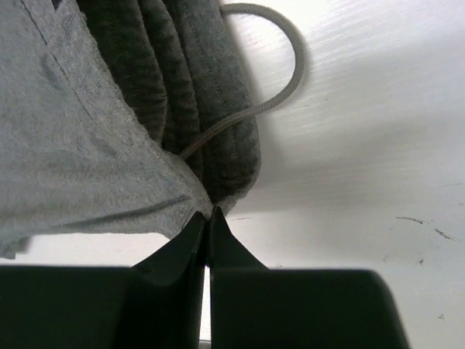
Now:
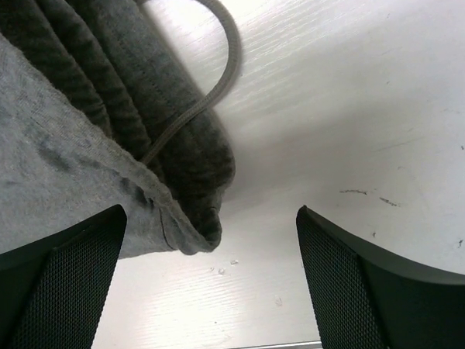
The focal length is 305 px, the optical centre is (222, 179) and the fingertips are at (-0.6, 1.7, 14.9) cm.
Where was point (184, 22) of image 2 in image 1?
[259, 36]
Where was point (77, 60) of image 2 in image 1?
[155, 52]
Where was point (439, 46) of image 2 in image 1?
out of view
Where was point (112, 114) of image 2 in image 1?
[174, 102]
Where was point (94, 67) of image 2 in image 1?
[170, 59]
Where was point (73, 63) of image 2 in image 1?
[151, 54]
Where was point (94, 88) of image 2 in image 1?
[162, 80]
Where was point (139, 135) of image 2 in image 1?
[192, 126]
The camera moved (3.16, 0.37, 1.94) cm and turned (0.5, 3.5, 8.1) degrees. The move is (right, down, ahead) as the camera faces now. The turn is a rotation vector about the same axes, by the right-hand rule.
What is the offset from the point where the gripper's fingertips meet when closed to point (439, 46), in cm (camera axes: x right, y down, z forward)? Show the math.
Same point in image 1: out of view, so can't triangulate
Estimated depth ≈ 13.7 cm
Right of the camera ≈ 9.9 cm
Down from the camera ≈ -6.0 cm
From the fingertips = (right, down, depth) - fingertips = (9.9, -6.0, 13.7) - (-0.6, 1.7, 14.9) = (10.5, -7.7, -1.2) cm
Would closing now pinch that exact spot? no
